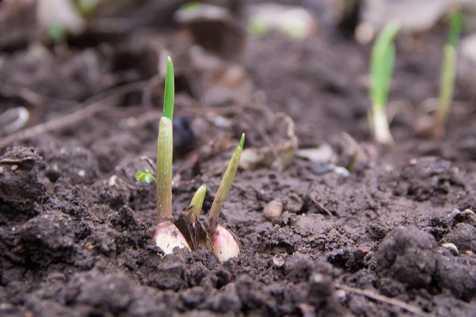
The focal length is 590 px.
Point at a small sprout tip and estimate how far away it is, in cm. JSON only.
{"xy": [169, 90], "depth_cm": 27.9}
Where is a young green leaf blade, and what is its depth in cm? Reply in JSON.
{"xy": [224, 188], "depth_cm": 29.0}
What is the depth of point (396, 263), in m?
0.27
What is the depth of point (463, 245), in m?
0.29
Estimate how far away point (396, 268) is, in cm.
26.7
